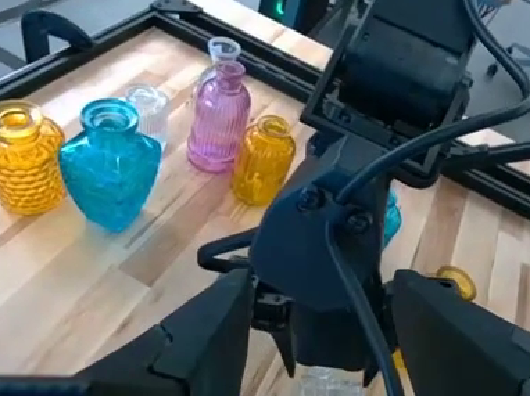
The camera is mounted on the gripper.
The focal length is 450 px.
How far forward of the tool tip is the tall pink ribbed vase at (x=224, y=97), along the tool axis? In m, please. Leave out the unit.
0.397
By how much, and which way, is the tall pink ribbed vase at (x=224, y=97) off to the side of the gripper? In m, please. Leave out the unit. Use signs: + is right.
-0.079
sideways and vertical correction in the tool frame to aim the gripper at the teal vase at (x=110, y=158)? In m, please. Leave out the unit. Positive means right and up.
(-0.162, -0.033)
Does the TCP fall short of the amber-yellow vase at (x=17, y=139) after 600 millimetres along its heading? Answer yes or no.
no
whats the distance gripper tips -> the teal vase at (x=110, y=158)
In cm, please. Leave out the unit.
32.3
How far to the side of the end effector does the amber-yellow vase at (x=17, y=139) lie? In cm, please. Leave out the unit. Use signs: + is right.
-24.1
